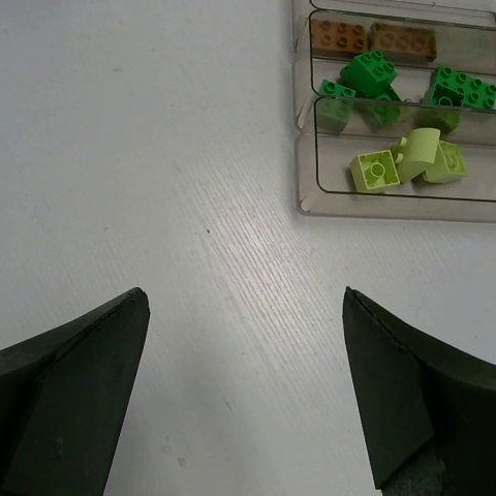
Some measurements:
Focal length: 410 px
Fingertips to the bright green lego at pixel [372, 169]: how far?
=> 24.9 centimeters
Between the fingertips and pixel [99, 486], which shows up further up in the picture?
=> The fingertips
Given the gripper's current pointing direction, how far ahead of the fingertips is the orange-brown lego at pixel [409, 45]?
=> 31.2 centimeters
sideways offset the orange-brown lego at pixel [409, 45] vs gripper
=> Right by 14.4 centimeters
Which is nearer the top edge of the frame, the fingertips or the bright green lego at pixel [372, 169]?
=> The bright green lego at pixel [372, 169]
